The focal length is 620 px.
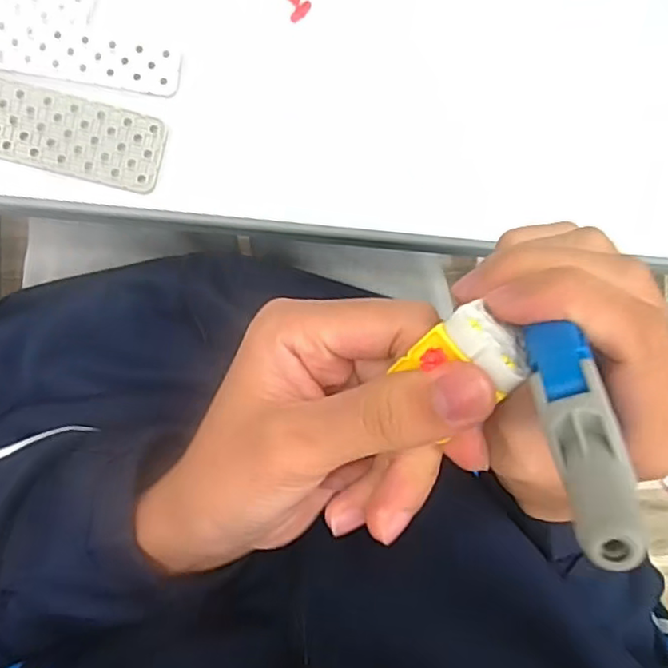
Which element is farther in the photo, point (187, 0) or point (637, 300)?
point (187, 0)

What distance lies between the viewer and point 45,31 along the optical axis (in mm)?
288

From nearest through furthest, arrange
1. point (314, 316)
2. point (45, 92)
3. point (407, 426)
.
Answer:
point (407, 426), point (314, 316), point (45, 92)

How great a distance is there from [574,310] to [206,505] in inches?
4.76

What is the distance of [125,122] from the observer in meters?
0.294

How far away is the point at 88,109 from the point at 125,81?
0.022 m

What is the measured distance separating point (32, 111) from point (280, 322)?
0.621 feet

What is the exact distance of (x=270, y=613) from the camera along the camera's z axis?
0.277 meters

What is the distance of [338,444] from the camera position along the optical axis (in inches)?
6.68

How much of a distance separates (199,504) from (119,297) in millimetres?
243

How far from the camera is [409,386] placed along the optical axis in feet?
0.532

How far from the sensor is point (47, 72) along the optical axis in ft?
0.944

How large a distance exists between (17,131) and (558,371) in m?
0.264

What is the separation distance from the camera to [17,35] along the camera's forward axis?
284 mm

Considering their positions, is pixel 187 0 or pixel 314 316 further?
pixel 187 0

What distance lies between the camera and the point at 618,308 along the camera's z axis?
0.167m

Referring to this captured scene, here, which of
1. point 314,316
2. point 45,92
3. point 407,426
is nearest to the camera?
point 407,426

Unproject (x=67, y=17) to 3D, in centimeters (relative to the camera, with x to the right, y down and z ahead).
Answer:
(-12.8, -15.1, 29.1)

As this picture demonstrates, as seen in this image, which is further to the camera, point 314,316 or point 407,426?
point 314,316

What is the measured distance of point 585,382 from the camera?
148mm

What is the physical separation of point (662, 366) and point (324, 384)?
0.093 meters

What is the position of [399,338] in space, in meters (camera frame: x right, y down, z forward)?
(0.018, 0.001, 0.176)

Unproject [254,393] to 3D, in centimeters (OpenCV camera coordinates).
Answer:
(-2.5, 1.8, 19.0)
